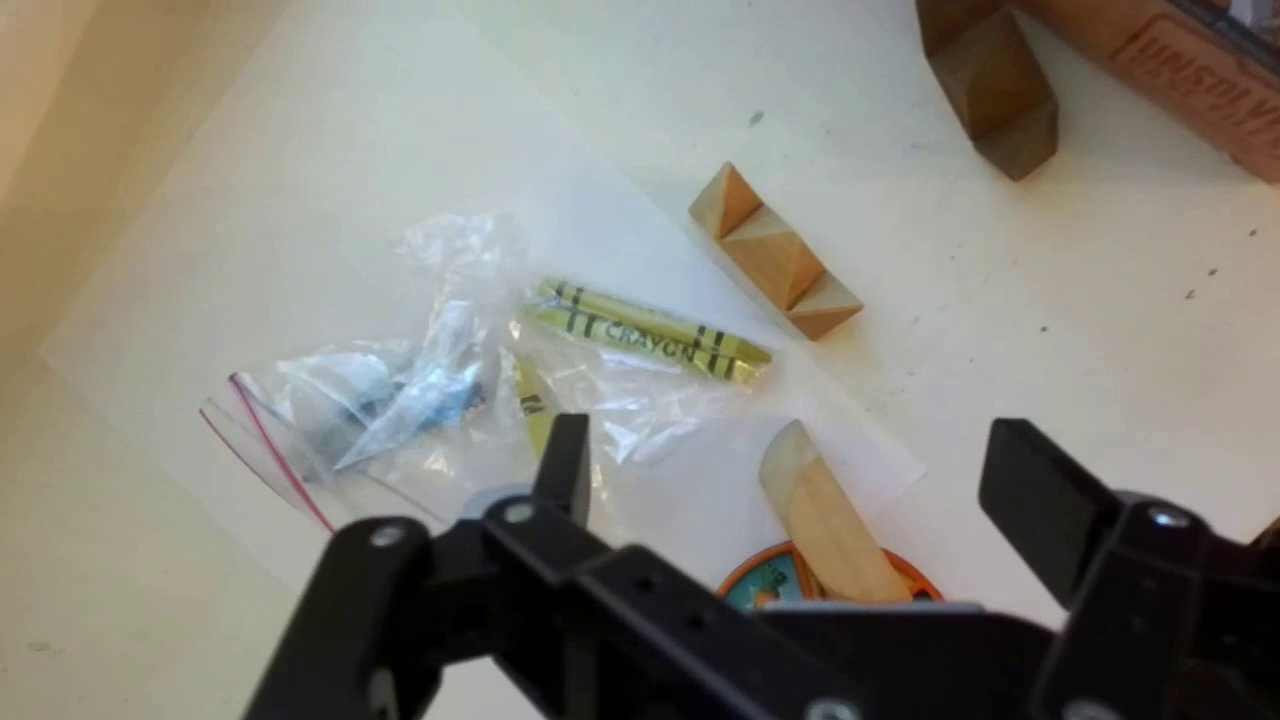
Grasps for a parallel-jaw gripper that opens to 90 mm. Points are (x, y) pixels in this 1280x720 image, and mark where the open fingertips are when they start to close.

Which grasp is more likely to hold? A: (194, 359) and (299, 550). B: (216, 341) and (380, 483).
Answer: B

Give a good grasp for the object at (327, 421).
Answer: [[258, 353], [350, 498]]

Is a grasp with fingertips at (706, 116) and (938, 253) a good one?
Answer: No

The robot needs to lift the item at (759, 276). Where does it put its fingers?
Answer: [[724, 299], [818, 209]]

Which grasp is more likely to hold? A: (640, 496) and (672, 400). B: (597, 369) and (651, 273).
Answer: B

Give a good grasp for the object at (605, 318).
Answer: [[634, 379], [659, 276]]

